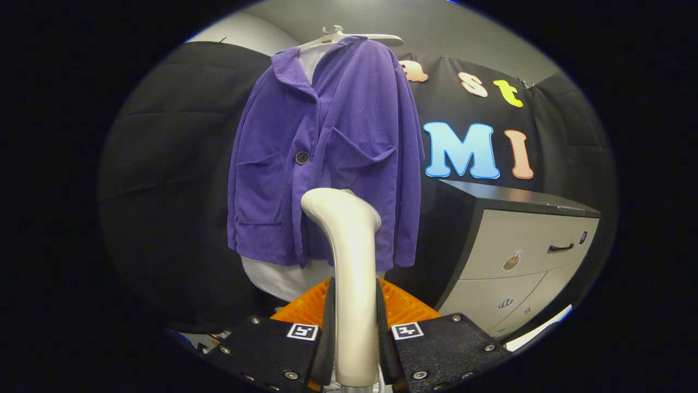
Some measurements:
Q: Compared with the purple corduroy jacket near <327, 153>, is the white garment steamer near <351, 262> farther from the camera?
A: Nope.
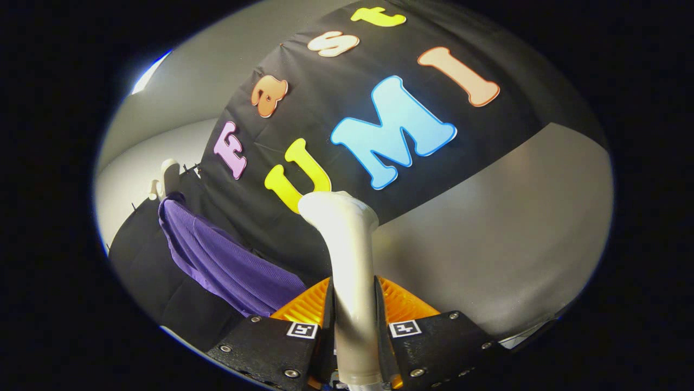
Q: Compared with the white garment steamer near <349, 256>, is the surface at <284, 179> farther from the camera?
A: Yep.
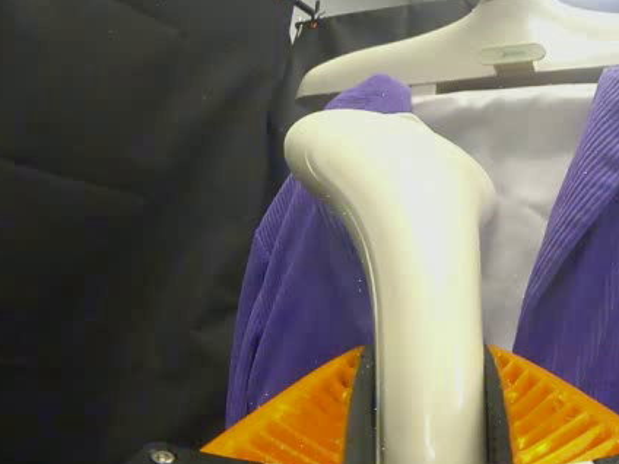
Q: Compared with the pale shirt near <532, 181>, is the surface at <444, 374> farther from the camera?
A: Nope.
